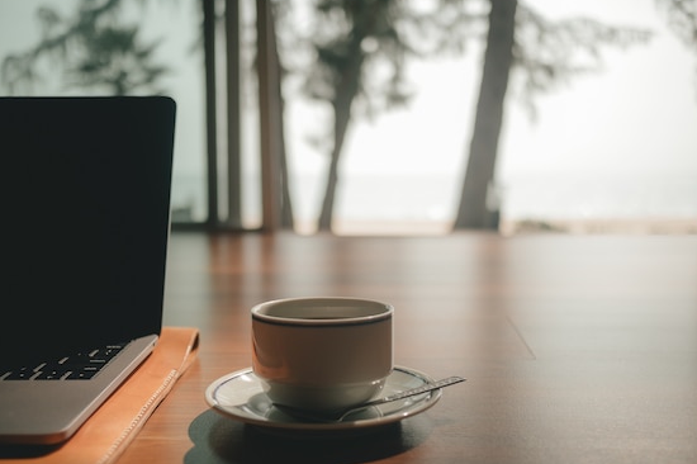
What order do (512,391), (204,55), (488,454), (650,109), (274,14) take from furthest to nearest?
(650,109) > (274,14) > (204,55) > (512,391) > (488,454)

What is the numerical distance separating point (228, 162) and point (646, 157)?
18103 millimetres

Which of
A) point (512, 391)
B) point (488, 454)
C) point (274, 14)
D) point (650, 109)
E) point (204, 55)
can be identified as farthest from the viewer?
point (650, 109)

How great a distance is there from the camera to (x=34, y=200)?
1.98ft

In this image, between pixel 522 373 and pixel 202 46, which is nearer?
pixel 522 373

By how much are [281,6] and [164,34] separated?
3312 millimetres

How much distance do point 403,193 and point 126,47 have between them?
15759 mm

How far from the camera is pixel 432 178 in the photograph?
1982 cm

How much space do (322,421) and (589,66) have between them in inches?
249

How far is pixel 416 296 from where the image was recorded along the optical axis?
1013 mm

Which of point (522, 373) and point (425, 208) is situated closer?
point (522, 373)

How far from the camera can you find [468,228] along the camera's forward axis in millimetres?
5999

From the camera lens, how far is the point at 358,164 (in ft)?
58.3

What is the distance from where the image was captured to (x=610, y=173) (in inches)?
734

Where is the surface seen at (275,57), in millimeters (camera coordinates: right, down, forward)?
(-654, -1563, 6113)

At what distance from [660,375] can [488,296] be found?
43cm

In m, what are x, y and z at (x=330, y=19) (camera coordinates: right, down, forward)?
(-0.18, -2.02, 6.49)

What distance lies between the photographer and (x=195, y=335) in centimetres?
65

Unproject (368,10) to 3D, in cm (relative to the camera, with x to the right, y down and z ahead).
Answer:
(18, -207, 640)

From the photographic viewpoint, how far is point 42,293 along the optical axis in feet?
1.96

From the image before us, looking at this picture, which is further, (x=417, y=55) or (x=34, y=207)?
(x=417, y=55)

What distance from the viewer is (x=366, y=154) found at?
15205 millimetres

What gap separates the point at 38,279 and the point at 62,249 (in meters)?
0.03
